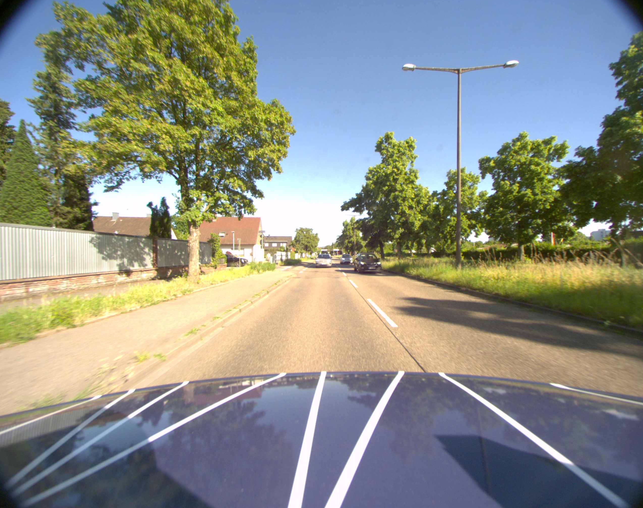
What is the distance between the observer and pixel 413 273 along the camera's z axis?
14535 mm

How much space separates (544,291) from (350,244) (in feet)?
185

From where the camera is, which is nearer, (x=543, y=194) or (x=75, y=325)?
(x=75, y=325)

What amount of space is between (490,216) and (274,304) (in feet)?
87.9

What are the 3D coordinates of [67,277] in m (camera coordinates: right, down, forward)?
(-8.78, 0.80, 8.05)

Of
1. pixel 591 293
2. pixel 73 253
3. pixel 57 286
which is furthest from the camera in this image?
pixel 73 253

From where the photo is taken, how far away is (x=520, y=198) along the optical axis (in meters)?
24.9

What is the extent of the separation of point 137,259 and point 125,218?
118ft

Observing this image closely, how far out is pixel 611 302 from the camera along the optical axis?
185 inches

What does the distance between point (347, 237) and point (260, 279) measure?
52.1 meters

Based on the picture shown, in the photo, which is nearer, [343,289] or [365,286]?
[343,289]

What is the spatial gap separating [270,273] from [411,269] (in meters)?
10.8

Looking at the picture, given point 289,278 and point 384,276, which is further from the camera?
point 384,276

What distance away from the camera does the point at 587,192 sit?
15.3 m

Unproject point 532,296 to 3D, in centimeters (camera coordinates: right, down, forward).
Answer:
(585, 117, 625)

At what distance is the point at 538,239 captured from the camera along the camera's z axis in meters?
27.3

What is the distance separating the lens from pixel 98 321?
5211mm

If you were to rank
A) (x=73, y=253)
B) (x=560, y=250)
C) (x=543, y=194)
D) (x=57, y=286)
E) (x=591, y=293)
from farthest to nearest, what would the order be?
(x=560, y=250) > (x=543, y=194) > (x=73, y=253) > (x=57, y=286) > (x=591, y=293)

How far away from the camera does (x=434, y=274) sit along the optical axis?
12.5m

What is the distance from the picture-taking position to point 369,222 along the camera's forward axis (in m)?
29.4

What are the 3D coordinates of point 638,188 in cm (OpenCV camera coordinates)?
(1962, -405, 1399)

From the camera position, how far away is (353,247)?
6598cm

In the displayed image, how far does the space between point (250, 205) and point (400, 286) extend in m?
8.41
